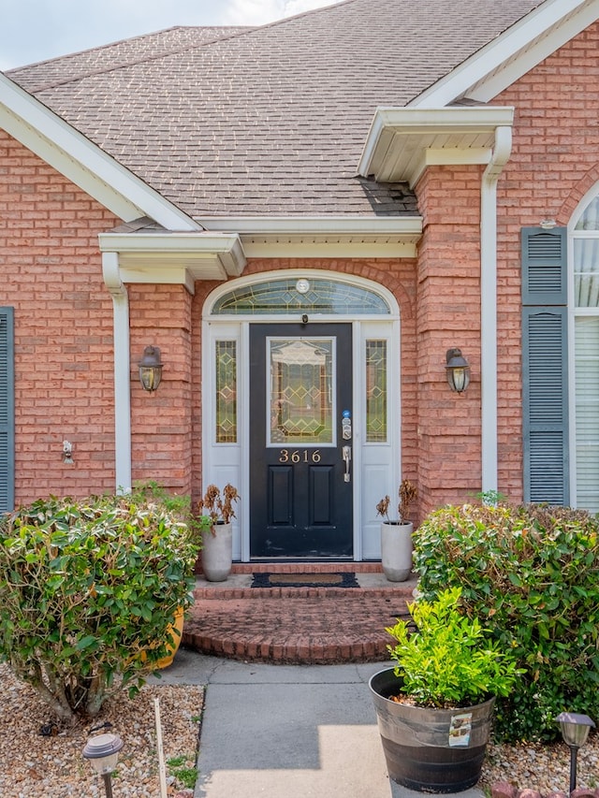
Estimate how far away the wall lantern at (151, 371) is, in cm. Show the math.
Edges: (150, 345), (150, 392)
True size: about 40.4 cm
Size in pixels = 392 - 345 = 47 px
Focal length: about 680 px
Depth = focal length * true size / size in pixels = 680 * 40.4 / 47 = 584.5 cm
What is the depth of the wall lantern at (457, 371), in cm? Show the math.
Edges: (454, 348), (461, 393)
True size: about 38.0 cm
Size in pixels = sqrt((461 - 454)^2 + (393 - 348)^2) = 46 px
Depth = focal length * true size / size in pixels = 680 * 38.0 / 46 = 561.7 cm
